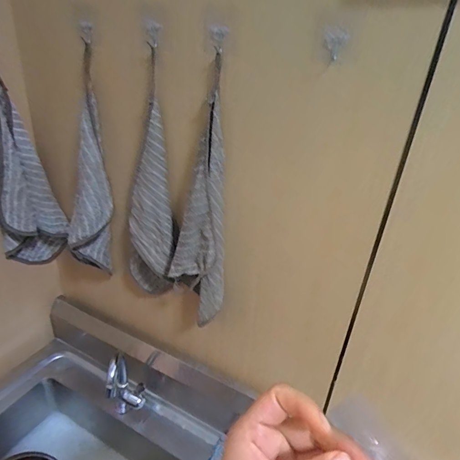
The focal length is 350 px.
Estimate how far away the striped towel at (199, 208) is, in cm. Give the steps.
Edge pixels: (217, 48), (215, 315)
Real span ≈ 40.6 cm
Span in pixels = √((217 − 215)² + (315 − 48)²) = 267 px
Distance = focal length × real span ÷ span in pixels = 350 × 40.6 ÷ 267 = 53.2 cm
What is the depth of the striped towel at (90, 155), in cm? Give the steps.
Edge pixels: (90, 26), (90, 265)
Real span ≈ 42.4 cm
Span in pixels = 265 − 26 = 239 px
Distance = focal length × real span ÷ span in pixels = 350 × 42.4 ÷ 239 = 62.1 cm
